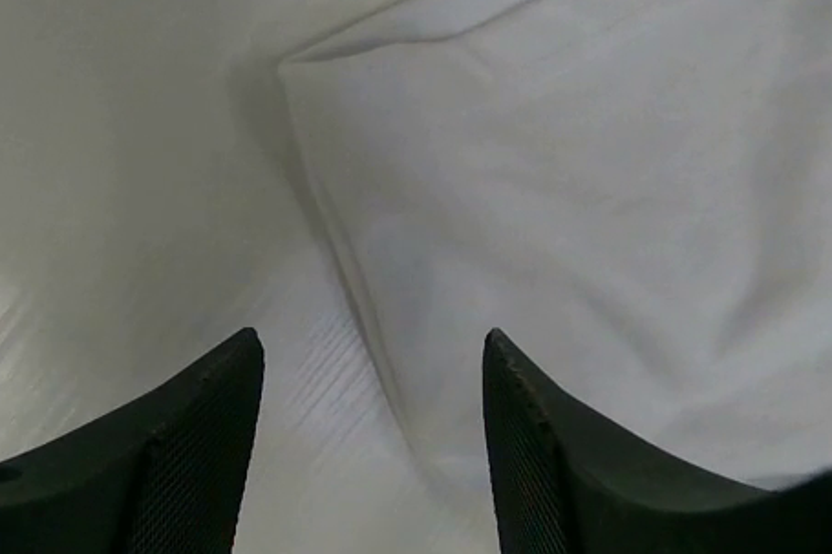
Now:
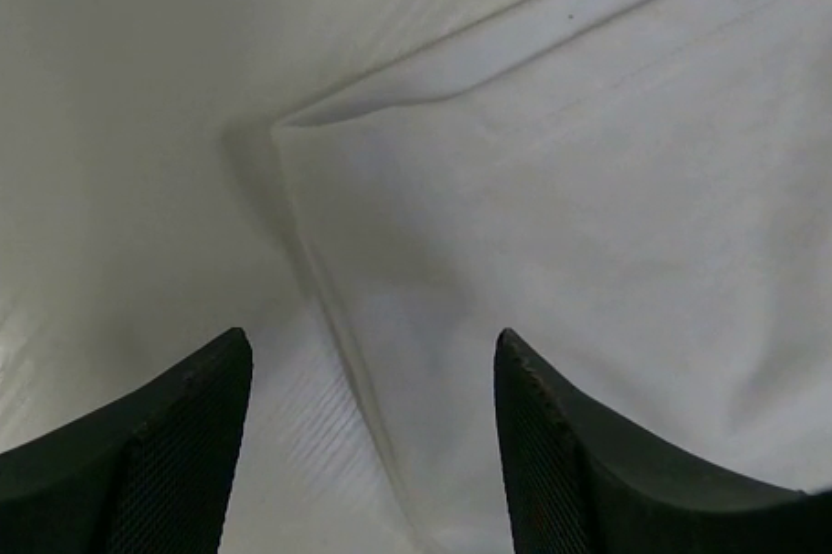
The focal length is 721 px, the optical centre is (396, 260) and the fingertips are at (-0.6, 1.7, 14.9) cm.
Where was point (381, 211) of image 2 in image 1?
[384, 146]
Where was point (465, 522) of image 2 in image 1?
[466, 451]
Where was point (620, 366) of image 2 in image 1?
[613, 296]
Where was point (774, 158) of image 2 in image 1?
[756, 99]
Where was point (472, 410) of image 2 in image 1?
[471, 344]
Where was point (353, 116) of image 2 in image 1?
[358, 53]
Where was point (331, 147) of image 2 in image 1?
[337, 83]
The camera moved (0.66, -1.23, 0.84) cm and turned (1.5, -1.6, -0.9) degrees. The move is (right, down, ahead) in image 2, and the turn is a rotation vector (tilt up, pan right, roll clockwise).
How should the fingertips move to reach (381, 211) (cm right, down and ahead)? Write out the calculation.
Match in image 1: (384, 146)
Lens distortion: small
Corrected for the turn = (384, 146) rotated by (-1.5, 1.6, 0.9) degrees = (406, 165)
Shift in y = 165 - 211 = -46 px
Pixels from centre = 165 - 260 = -95 px
Depth = (focal length * move down - pixels from centre * move ahead) / shift = (721 * (-1.23) - (-95) * 0.84) / (-46) = (-886.83 - (-79.8)) / (-46) = -807.03 / (-46) = 17.5 cm
Right of the camera = (x - centre x) * depth / focal length = (381 - 396) * 17.5 / 721 = -0.4 cm
Down from the camera = (y - centre y) * depth / focal length = (211 - 260) * 17.5 / 721 = -1.2 cm
From the fingertips = (right, down, depth) - fingertips = (-0.4, -1.2, 17.5) - (-0.6, 1.7, 14.9) = (0.2, -2.9, 2.6) cm
Between the fingers? no
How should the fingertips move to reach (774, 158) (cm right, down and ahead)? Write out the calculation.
Match in image 1: (756, 99)
Lens distortion: small
Corrected for the turn = (756, 99) rotated by (-1.5, 1.6, 0.9) degrees = (782, 122)
Shift in y = 122 - 158 = -36 px
Pixels from centre = 122 - 260 = -138 px
Depth = (focal length * move down - pixels from centre * move ahead) / shift = (721 * (-1.23) - (-138) * 0.84) / (-36) = (-886.83 - (-115.92)) / (-36) = -770.91 / (-36) = 21.4 cm
Right of the camera = (x - centre x) * depth / focal length = (774 - 396) * 21.4 / 721 = 11.2 cm
Down from the camera = (y - centre y) * depth / focal length = (158 - 260) * 21.4 / 721 = -3.0 cm
From the fingertips = (right, down, depth) - fingertips = (11.2, -3.0, 21.4) - (-0.6, 1.7, 14.9) = (11.8, -4.7, 6.5) cm
Between the fingers? no
